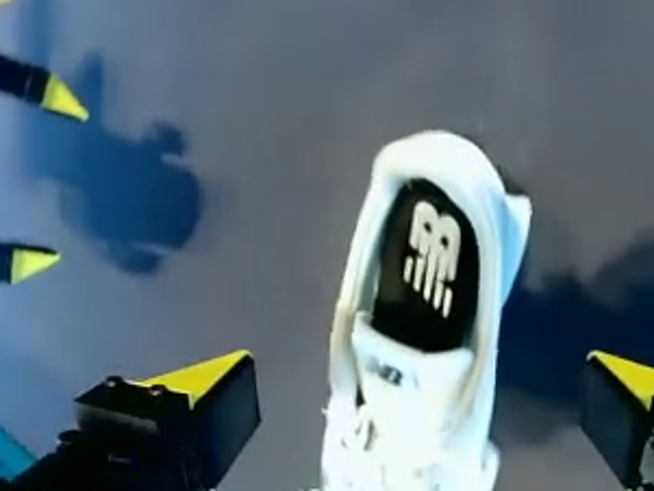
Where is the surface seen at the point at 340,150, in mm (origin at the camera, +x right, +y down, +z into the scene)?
(8, -66, 319)

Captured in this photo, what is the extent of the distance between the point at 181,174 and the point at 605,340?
343 millimetres

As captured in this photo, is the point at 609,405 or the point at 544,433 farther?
the point at 544,433

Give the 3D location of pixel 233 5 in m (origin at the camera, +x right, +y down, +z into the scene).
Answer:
(-0.092, -0.208, 0.365)

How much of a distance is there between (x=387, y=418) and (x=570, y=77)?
9.48 inches

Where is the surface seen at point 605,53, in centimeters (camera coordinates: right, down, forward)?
(18.5, -12.9, 24.9)

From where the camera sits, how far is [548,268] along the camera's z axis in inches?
10.35

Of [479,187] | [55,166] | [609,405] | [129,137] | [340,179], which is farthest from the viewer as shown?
[55,166]

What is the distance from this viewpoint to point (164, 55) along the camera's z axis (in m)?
0.393

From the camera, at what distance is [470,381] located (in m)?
0.183

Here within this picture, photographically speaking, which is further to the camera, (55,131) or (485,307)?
(55,131)

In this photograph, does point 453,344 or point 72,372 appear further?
point 72,372

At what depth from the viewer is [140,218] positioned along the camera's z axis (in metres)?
0.389

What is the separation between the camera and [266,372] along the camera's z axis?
335 mm

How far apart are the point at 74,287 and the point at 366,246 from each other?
351 millimetres

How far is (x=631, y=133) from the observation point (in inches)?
9.56

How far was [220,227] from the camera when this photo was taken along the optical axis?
354mm

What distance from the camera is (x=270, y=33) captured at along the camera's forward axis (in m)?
0.348

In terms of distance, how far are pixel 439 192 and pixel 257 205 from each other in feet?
0.490

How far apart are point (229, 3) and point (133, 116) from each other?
0.138 meters

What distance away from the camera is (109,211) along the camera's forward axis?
406 millimetres

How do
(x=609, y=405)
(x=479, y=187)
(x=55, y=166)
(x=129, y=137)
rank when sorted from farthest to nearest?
(x=55, y=166) → (x=129, y=137) → (x=479, y=187) → (x=609, y=405)

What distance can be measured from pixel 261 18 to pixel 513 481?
0.404m
